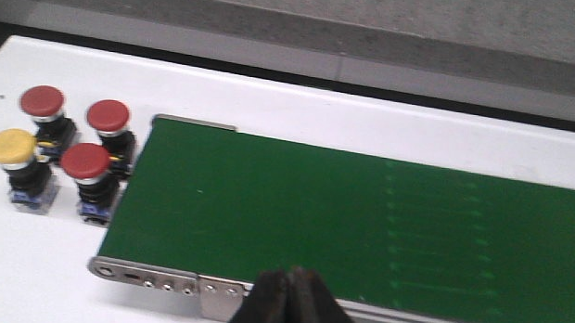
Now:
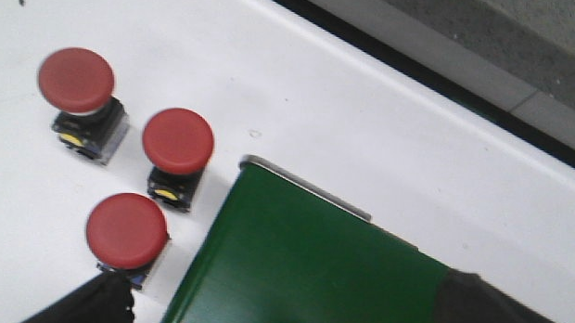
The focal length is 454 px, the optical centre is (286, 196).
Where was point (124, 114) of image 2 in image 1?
[77, 131]
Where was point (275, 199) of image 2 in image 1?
[174, 131]
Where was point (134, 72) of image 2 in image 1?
[81, 116]
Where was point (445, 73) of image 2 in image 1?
[286, 68]
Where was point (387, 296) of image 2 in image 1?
[254, 163]
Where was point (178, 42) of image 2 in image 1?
[106, 94]
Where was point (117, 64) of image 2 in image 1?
[69, 114]
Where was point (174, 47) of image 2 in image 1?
[105, 97]
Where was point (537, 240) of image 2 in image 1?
[377, 144]
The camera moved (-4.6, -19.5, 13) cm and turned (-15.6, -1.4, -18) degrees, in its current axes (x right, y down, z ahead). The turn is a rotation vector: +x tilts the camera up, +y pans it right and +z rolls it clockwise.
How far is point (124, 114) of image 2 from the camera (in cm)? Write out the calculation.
Match in image 1: (77, 131)
Lens distortion: small
Corrected for the turn = (77, 131) rotated by (15.6, 1.4, 18) degrees = (123, -68)
Shift in y = -68 - 114 = -182 px
Pixels from centre = -68 - 196 = -264 px
Depth = (focal length * move down - pixels from centre * move ahead) / shift = (454 * (-19.5) - (-264) * 13) / (-182) = (-8853 - (-3432)) / (-182) = -5421 / (-182) = 29.8 cm
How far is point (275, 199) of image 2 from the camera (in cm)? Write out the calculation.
Match in image 1: (174, 131)
Lens distortion: small
Corrected for the turn = (174, 131) rotated by (15.6, 1.4, 18) degrees = (224, -35)
Shift in y = -35 - 199 = -234 px
Pixels from centre = -35 - 196 = -231 px
Depth = (focal length * move down - pixels from centre * move ahead) / shift = (454 * (-19.5) - (-231) * 13) / (-234) = (-8853 - (-3003)) / (-234) = -5850 / (-234) = 25.0 cm
